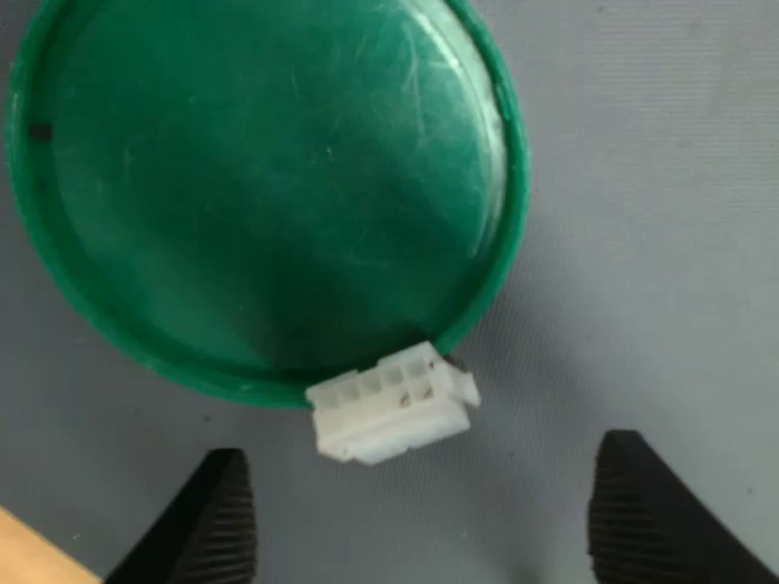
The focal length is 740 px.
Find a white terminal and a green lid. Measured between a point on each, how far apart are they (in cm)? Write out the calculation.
White terminal: at (390, 405), depth ~ 12.7 cm
Green lid: at (262, 183), depth ~ 12.6 cm
Gap across the image ~ 4.4 cm
Depth gap = 12.7 - 12.6 = 0.1 cm
Total distance = sqrt(gap across the image**2 + depth gap**2) = sqrt(4.4**2 + 0.1**2) = 4.4 cm
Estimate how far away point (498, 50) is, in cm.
11.8
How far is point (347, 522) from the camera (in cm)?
16.4
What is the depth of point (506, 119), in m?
0.12
